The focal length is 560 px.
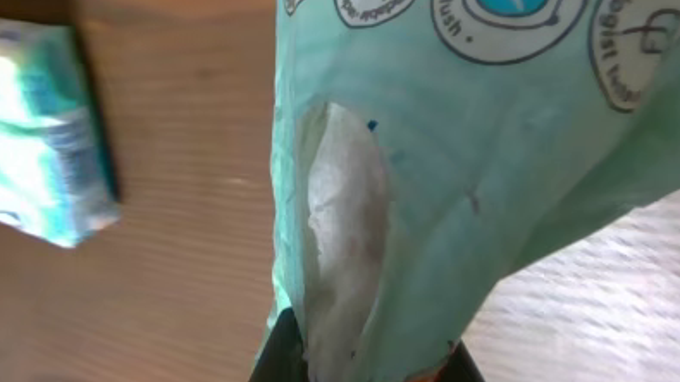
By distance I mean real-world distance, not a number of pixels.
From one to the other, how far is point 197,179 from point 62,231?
5.2 cm

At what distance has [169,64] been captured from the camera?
16.9cm

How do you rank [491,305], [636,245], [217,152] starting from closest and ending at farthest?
[636,245], [491,305], [217,152]

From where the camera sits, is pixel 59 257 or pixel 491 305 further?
pixel 59 257

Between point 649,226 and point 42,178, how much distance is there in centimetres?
17.8

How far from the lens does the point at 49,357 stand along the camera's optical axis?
0.315m

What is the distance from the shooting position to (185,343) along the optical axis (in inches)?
9.36

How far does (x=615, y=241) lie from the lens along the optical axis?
128 mm

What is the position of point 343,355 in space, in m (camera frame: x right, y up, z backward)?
(0.000, -0.019, -0.067)

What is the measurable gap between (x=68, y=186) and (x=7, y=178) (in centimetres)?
2.2

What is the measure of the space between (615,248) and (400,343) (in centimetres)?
8.5

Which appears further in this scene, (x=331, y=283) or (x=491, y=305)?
(x=491, y=305)

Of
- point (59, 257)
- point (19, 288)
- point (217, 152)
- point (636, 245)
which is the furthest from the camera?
point (19, 288)

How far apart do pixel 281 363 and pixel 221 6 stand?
0.353 ft

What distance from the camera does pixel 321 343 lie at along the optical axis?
6.9cm

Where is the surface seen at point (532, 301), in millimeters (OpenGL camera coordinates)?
(50, -29, -147)

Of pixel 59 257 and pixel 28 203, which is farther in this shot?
pixel 59 257

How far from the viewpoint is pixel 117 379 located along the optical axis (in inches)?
11.22

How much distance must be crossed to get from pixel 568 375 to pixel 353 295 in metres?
0.109

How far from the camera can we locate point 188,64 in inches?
6.50

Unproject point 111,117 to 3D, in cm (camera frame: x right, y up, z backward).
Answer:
(-8.0, 2.6, -19.4)

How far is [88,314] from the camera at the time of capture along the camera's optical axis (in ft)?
0.881

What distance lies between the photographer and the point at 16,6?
191mm
